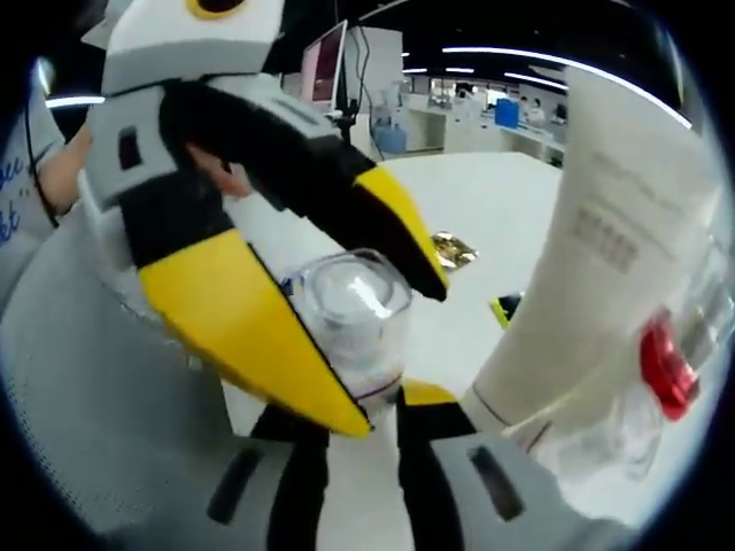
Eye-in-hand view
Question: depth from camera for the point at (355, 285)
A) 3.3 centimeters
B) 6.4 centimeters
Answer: B

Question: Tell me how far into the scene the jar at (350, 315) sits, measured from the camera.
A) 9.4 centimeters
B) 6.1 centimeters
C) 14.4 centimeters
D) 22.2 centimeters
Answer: B

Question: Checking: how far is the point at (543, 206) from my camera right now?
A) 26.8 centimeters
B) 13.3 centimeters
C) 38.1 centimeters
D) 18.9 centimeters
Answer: C

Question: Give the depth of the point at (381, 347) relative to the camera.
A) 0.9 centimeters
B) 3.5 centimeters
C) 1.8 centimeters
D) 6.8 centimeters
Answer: D

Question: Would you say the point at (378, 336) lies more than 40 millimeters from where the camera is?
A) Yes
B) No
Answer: A

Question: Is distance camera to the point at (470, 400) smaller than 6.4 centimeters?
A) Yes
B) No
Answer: B

